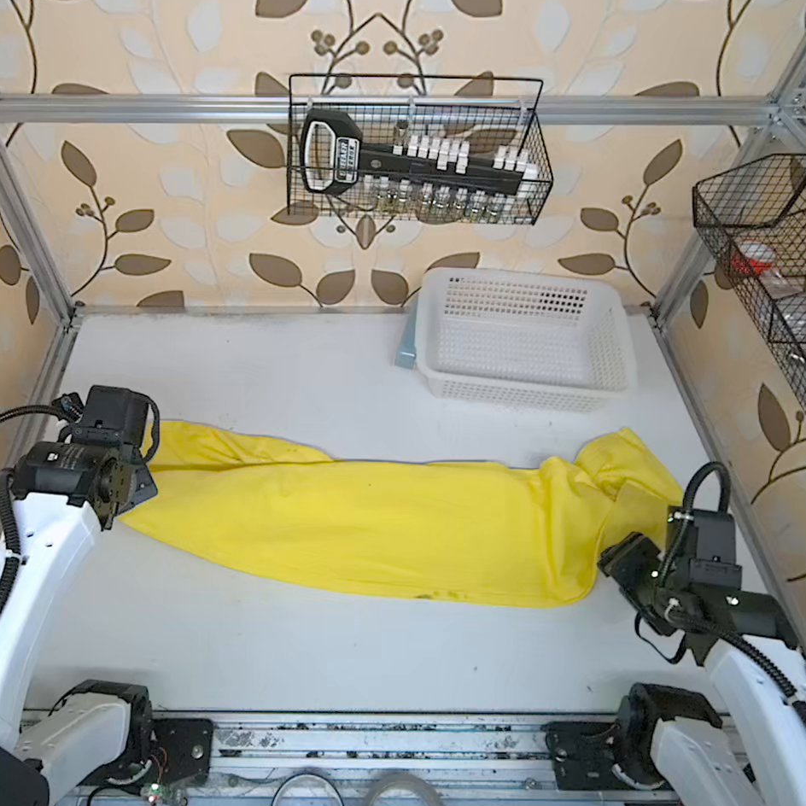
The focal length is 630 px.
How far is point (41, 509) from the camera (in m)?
0.508
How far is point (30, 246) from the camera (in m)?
1.136
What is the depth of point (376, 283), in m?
1.220
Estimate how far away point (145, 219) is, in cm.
111.0
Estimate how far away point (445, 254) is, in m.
1.164
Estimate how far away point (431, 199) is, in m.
0.900
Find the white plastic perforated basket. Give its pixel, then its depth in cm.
(482, 336), 119.0 cm
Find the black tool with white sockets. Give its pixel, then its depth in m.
(335, 154), 0.863 m
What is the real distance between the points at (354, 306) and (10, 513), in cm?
87.0
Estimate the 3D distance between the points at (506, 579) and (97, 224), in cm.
89.4
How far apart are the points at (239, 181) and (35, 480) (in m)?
0.653
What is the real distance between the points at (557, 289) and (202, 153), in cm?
66.7
